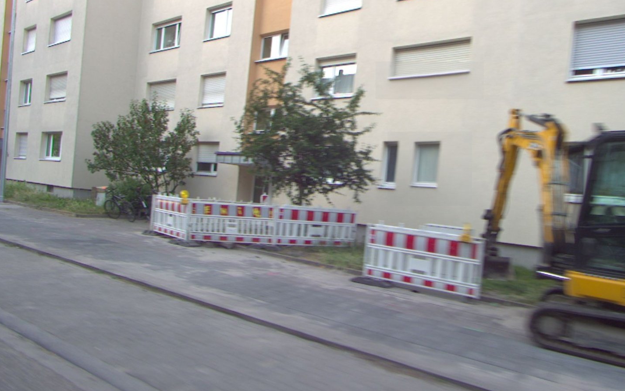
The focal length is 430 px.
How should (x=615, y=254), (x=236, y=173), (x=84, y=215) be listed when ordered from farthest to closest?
(x=236, y=173)
(x=84, y=215)
(x=615, y=254)

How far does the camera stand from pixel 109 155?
58.6 ft

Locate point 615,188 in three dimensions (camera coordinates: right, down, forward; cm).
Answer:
(351, -8, 478)

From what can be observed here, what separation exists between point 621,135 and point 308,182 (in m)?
8.00

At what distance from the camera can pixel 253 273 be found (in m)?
8.15

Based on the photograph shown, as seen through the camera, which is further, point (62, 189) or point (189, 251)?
point (62, 189)

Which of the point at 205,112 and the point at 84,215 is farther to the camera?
the point at 205,112

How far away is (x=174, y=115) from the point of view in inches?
803

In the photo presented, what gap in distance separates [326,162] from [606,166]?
6.52 m

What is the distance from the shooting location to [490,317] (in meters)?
6.22

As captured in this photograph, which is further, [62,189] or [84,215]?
[62,189]

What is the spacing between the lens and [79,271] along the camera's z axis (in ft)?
24.0

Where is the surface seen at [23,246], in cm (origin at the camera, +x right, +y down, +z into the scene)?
(-566, 99, 890)

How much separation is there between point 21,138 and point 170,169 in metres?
13.6

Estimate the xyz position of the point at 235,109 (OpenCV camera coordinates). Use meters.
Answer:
(-3.05, -3.26, 17.75)

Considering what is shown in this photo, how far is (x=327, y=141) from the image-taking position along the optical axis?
12224 mm

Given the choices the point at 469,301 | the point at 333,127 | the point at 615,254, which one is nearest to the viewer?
the point at 615,254

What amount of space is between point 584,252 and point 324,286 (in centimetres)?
414

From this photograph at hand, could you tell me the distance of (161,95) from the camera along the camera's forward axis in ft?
70.9

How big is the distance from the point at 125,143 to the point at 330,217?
1019 cm

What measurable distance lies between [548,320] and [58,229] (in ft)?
39.5

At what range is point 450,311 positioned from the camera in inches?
252

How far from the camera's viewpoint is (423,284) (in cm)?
742
